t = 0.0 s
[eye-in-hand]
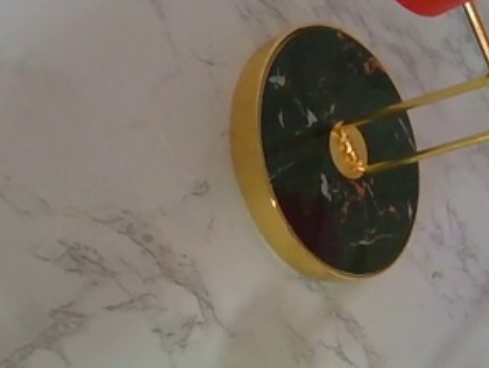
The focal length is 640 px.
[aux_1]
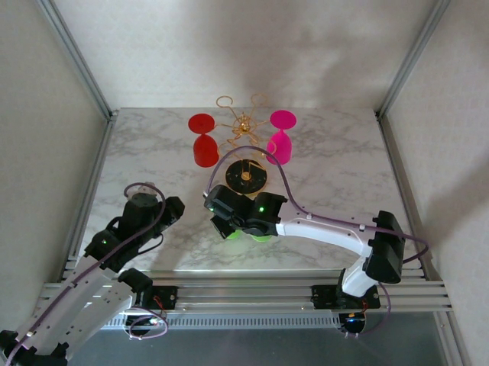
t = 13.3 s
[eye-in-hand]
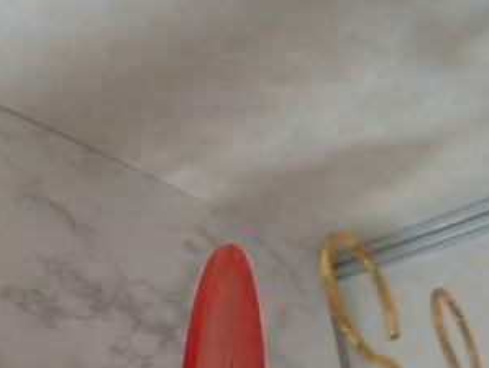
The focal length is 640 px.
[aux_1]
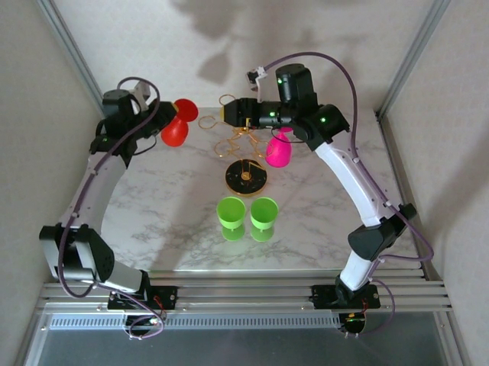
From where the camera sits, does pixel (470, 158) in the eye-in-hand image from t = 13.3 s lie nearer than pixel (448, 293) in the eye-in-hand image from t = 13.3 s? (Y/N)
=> Y
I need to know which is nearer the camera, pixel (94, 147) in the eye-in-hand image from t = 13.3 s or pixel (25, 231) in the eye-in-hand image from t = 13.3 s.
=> Pixel (25, 231) in the eye-in-hand image from t = 13.3 s is the nearer one.
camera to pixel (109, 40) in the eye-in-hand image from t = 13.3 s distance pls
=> About 491 mm.
